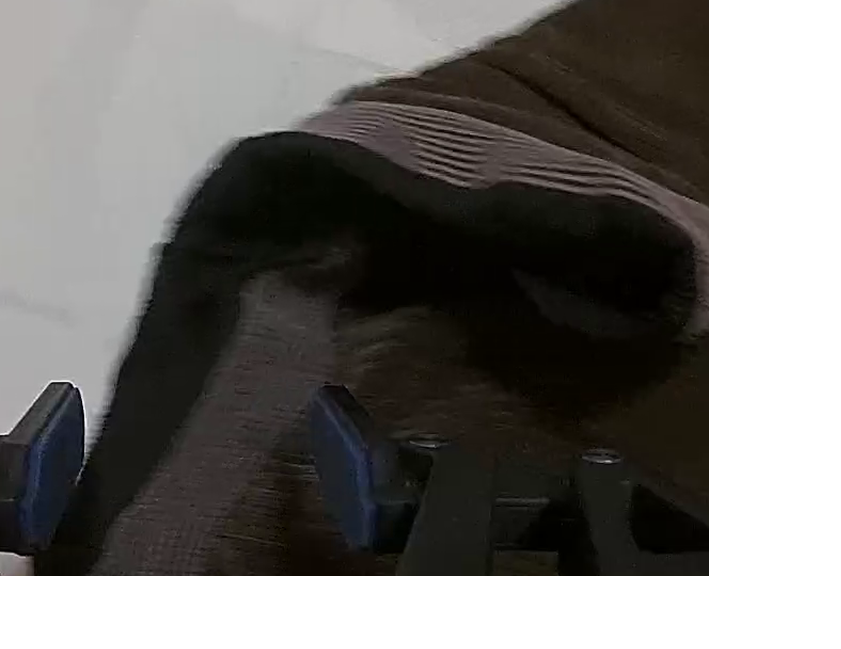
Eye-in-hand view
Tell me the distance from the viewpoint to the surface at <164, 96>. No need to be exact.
299 millimeters.

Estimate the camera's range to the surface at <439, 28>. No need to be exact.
330 millimeters.

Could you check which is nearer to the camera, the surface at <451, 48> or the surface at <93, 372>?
The surface at <93, 372>.

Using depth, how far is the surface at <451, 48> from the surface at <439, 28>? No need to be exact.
11 millimeters.

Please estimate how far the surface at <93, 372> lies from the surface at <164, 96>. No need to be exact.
114 millimeters.

